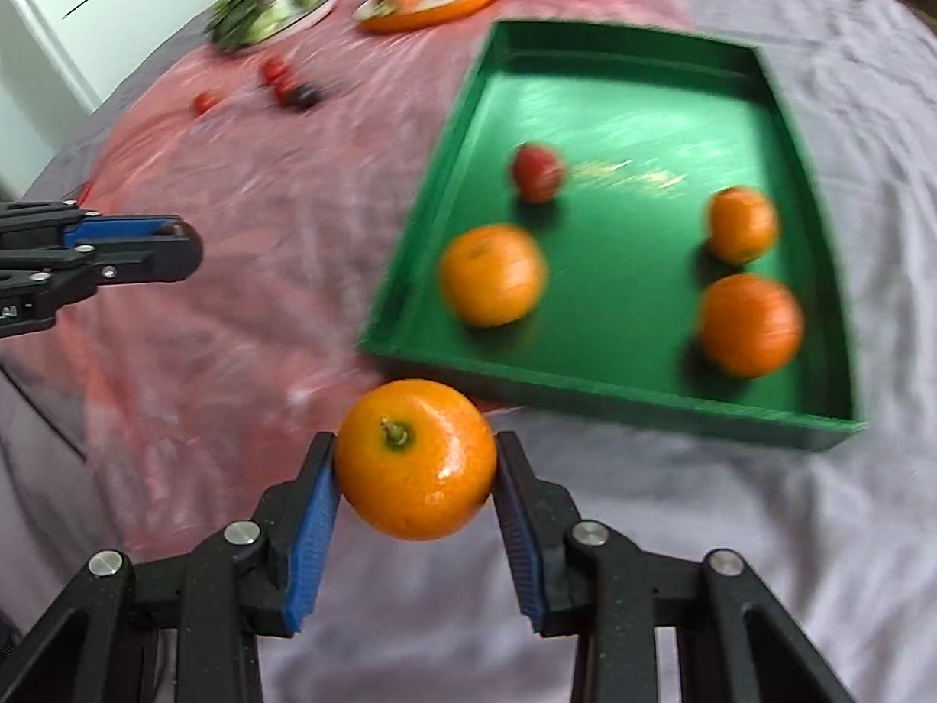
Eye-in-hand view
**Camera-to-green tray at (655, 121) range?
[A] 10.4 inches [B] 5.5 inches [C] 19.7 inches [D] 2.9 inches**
[A] 10.4 inches

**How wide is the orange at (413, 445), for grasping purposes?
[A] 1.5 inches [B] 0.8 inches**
[A] 1.5 inches

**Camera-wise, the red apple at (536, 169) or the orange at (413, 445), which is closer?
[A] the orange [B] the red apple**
[A] the orange

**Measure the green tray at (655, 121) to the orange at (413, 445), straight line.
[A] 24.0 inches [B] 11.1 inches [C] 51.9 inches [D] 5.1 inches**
[B] 11.1 inches

